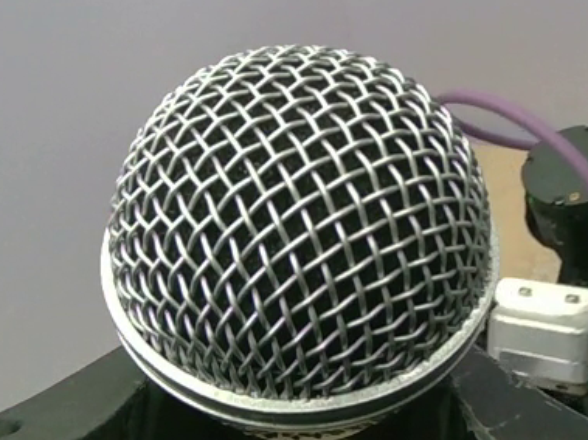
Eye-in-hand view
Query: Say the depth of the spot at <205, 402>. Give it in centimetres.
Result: ~8.0 cm
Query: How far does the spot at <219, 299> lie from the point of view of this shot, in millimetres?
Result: ~75 mm
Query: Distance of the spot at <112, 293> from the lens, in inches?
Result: ~3.4 in
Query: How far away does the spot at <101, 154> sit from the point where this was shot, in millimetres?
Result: ~772 mm
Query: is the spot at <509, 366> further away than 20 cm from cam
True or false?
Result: True
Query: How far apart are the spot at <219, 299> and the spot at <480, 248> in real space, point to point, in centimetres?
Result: ~3.3 cm
